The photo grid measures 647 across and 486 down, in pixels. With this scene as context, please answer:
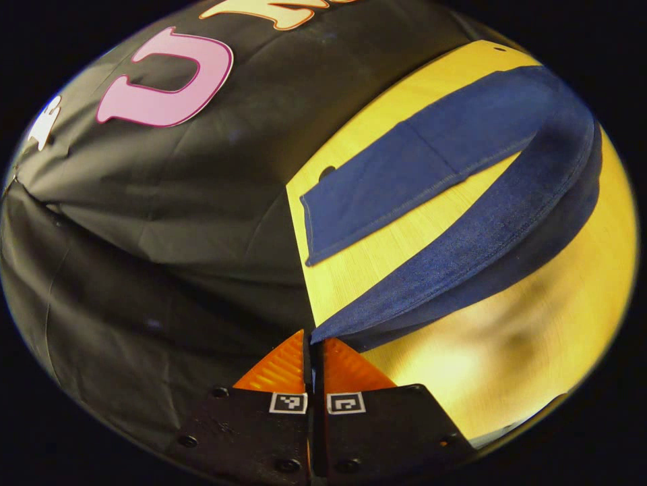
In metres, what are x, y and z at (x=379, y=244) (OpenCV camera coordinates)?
(0.093, 0.003, 0.347)

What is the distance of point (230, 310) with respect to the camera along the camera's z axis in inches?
29.38

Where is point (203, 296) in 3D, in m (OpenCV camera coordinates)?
(-0.450, 0.228, 0.696)

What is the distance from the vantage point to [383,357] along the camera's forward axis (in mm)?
261

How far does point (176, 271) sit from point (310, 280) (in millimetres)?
585

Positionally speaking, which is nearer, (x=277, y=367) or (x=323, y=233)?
(x=277, y=367)

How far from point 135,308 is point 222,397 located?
67.0 centimetres

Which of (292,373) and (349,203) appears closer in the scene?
(292,373)

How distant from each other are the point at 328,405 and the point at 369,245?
321 mm

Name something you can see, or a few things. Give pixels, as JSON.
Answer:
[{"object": "wooden table", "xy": [524, 337]}]

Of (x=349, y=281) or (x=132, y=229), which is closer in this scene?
(x=349, y=281)

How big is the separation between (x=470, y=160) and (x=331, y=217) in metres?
0.303

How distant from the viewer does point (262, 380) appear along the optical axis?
0.078 meters

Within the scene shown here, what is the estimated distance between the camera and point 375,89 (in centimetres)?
45.3

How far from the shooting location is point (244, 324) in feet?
2.425

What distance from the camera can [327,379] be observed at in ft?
0.269

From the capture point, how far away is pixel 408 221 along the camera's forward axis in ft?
1.045

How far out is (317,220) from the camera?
0.486 m
